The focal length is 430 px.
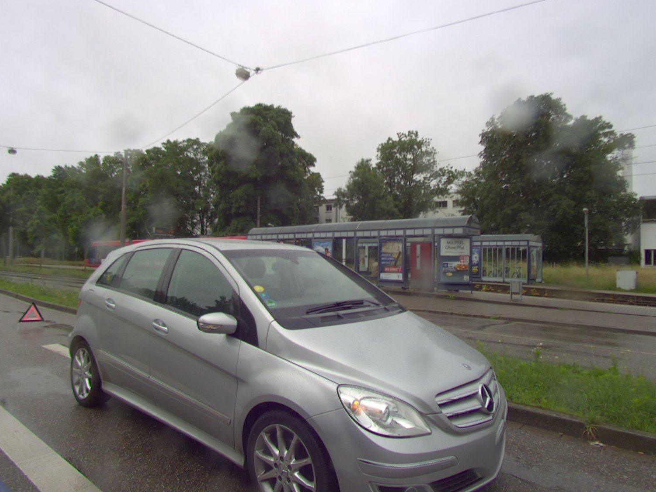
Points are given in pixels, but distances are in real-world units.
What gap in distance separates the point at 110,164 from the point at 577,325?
74.7 meters

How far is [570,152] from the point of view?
138 feet

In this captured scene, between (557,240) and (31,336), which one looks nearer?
(31,336)

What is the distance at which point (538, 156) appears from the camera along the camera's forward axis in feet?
141

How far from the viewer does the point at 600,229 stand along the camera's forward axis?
41.8 m

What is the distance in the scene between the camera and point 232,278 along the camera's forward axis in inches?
121

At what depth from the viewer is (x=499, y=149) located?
150 feet

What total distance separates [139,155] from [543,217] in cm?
5399

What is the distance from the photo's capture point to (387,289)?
3.78 metres

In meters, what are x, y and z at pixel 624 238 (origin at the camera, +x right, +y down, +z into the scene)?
(27.23, -0.67, 40.90)

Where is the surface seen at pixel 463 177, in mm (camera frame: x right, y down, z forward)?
(21504, -10571, 69703)

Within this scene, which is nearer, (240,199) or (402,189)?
(240,199)

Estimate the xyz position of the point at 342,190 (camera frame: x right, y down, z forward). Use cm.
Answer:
(187, -711, 5756)

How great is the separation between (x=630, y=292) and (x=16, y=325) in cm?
2598

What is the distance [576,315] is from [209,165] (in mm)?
48544

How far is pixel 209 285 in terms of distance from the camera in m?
3.77

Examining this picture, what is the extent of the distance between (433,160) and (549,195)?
73.9 feet

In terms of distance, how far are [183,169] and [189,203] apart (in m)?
4.41

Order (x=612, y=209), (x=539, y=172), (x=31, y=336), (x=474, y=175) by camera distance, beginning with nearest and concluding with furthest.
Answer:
(x=31, y=336), (x=612, y=209), (x=539, y=172), (x=474, y=175)

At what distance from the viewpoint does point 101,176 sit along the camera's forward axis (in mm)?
74961

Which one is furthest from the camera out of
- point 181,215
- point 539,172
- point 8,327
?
point 181,215

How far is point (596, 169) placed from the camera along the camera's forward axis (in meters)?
41.2

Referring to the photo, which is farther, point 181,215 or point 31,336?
point 181,215
